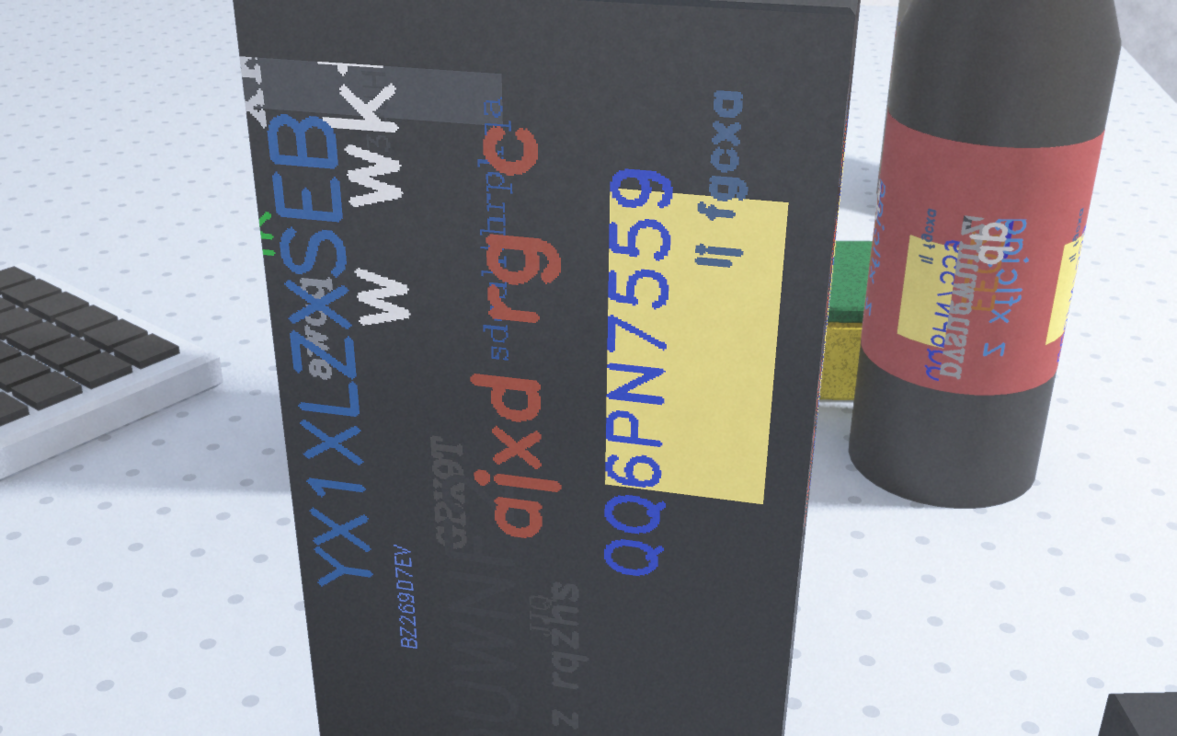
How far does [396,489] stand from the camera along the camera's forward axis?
0.733 ft

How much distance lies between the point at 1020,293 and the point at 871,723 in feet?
0.426

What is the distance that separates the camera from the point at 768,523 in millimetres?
210

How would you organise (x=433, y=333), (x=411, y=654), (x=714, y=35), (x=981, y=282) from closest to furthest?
(x=714, y=35), (x=433, y=333), (x=411, y=654), (x=981, y=282)

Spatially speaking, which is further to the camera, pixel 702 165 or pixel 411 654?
pixel 411 654

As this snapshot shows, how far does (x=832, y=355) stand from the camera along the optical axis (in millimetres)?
446

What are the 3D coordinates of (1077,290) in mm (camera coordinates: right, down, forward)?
(207, -33, 543)

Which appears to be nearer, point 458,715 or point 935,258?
point 458,715

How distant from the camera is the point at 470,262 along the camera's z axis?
20.0cm

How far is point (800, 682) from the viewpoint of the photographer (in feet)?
1.067

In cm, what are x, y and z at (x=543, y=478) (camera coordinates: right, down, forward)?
(-0.7, 1.9, 21.6)

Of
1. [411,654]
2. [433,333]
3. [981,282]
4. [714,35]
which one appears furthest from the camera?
[981,282]

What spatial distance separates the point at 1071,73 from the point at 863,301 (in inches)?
4.91

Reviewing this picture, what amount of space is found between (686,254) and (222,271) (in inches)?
15.80

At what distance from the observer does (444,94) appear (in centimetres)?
18.8

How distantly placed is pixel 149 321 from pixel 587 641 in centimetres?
33.6

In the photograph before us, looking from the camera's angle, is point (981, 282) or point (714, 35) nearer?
point (714, 35)

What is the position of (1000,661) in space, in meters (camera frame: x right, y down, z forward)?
(0.107, 0.076, 0.333)

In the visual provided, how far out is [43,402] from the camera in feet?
1.368

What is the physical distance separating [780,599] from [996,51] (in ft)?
0.603

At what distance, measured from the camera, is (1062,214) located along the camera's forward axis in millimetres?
355

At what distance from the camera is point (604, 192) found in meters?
0.190

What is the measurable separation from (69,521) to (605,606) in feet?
0.742
